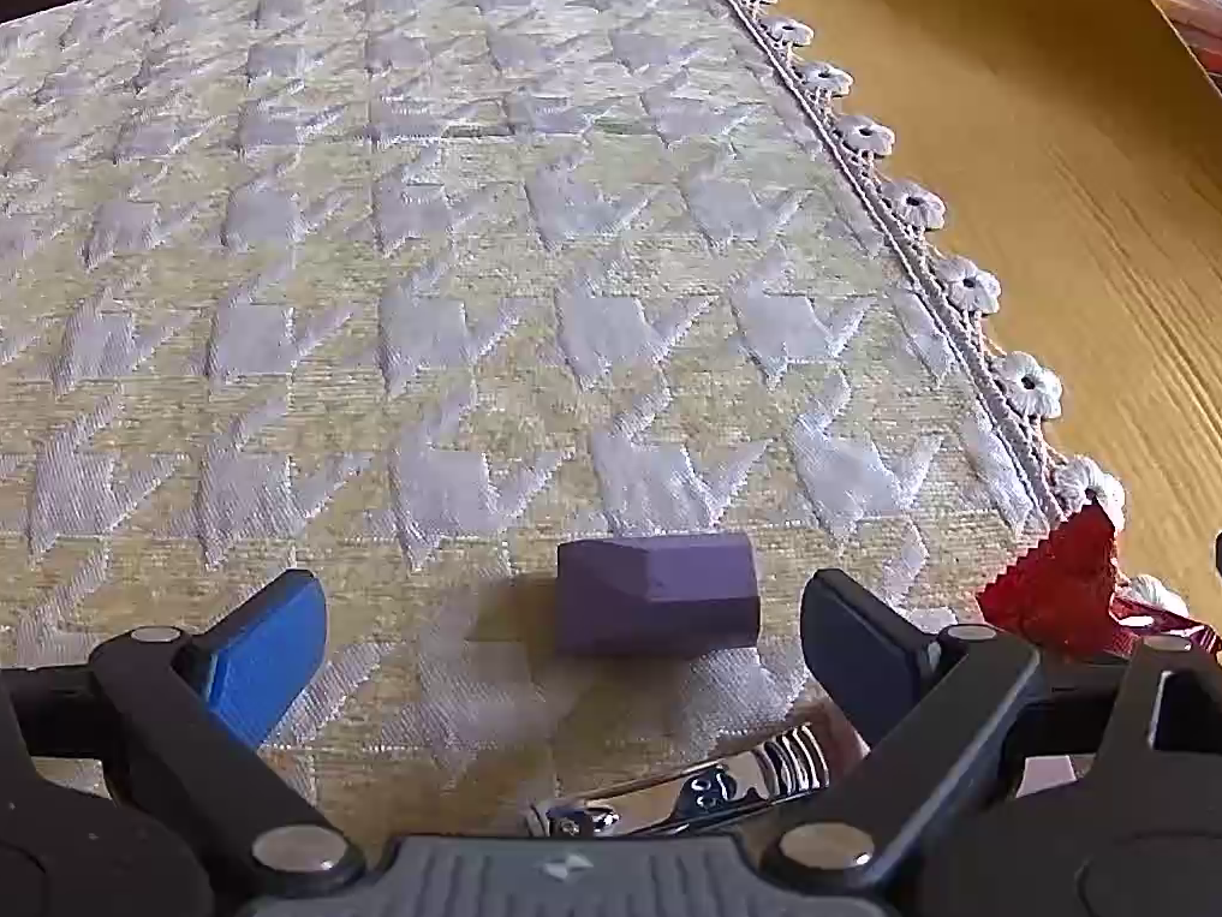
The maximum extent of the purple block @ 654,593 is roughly 0.04 m.
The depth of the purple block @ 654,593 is 0.16 m.
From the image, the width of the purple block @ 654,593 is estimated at 0.02 m.
